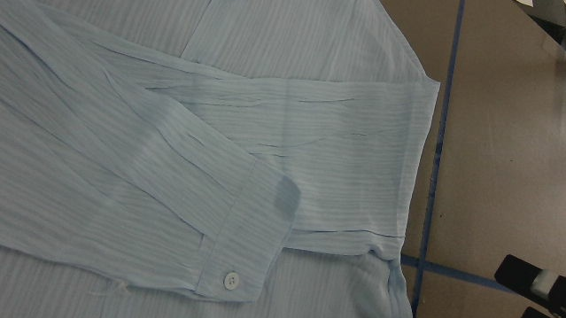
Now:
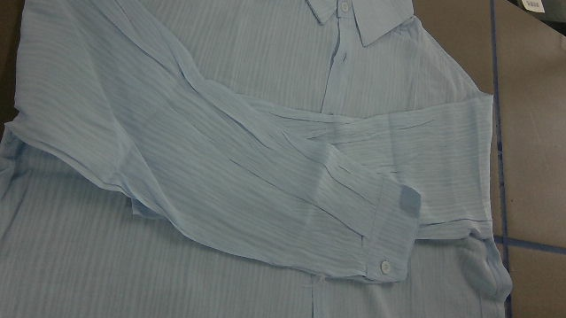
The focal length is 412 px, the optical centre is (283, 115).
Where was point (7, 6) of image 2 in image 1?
out of view
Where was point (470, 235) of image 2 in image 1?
[370, 252]
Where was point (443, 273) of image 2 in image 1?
[322, 297]
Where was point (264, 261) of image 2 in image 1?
[22, 251]
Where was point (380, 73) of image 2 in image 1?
[287, 24]
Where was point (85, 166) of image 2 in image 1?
out of view
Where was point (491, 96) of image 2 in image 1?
[438, 83]
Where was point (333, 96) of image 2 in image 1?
[205, 38]
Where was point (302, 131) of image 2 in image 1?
[139, 76]
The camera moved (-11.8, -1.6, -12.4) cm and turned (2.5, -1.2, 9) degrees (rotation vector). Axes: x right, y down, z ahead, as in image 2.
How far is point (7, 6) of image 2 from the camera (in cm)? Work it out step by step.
In image 1: out of view, so can't triangulate
Depth by eye ≈ 31.3 cm
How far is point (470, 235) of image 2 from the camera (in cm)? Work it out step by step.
In image 1: (370, 252)
Lens distortion: small
Without the rotation = (370, 252) rotated by (-2.5, 1.2, -9) degrees = (403, 257)
Parallax in x = 403 - 470 = -67 px
Pixels from centre = 403 - 283 = 120 px
Depth = (focal length * move right - pixels from centre * move ahead) / parallax = (412 * (-11.8) - 120 * (-12.4)) / (-67) = (-4861.6 - (-1488)) / (-67) = -3373.6 / (-67) = 50.4 cm
